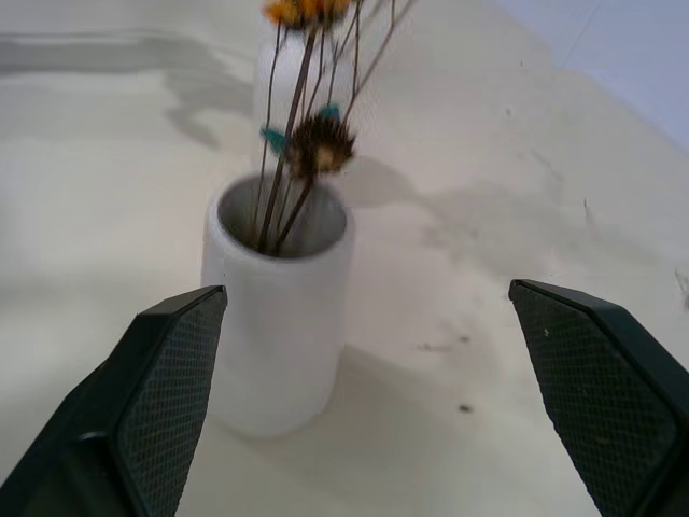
Now determine: pixel <222, 301> or pixel <148, 316>, which is farther from the camera? pixel <222, 301>
What is the distance between the camera and pixel <322, 204>? Measure in millimetres. No need to be exact. Don't use digits. one hundred seventy-nine millimetres
Guess how far pixel <420, 203> is from the lens. Measure in millimetres. No need to be exact. Don't use digits. three hundred ninety-one millimetres
